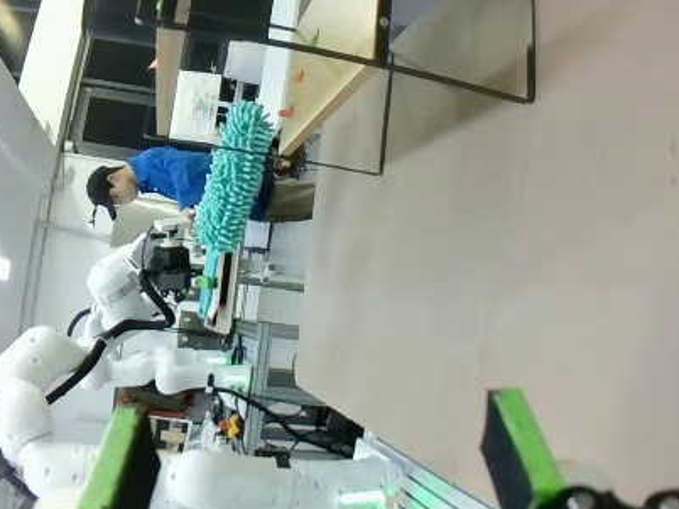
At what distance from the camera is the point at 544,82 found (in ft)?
1.711

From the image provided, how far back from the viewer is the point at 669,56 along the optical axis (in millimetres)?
368

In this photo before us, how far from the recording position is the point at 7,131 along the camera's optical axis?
4060mm

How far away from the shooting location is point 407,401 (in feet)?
2.362

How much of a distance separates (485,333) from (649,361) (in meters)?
0.219

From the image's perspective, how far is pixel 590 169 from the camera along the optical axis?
0.450 m

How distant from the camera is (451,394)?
62.1cm

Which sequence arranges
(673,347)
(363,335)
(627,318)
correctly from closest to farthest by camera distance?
(673,347)
(627,318)
(363,335)

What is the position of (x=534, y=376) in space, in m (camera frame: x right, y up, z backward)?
(0.164, -0.101, -0.487)

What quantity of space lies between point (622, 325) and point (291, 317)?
273.8 centimetres

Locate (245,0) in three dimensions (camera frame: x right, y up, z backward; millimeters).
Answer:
(-1036, 2897, -6485)

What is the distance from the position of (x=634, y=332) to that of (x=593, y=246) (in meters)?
0.082

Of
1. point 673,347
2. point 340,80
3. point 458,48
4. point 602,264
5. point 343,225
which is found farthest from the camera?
point 343,225

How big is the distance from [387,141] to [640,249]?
567 mm

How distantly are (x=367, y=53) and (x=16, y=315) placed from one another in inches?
207.16

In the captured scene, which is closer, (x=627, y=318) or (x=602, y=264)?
(x=627, y=318)

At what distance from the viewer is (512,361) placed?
0.524 m

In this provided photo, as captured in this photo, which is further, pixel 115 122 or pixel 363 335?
pixel 115 122

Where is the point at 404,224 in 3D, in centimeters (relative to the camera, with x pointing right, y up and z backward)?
(8.7, 4.0, -80.5)

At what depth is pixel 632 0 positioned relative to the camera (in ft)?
1.323

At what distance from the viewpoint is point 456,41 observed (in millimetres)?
705

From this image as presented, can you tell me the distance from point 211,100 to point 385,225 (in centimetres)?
460.4

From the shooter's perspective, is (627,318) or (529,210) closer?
(627,318)
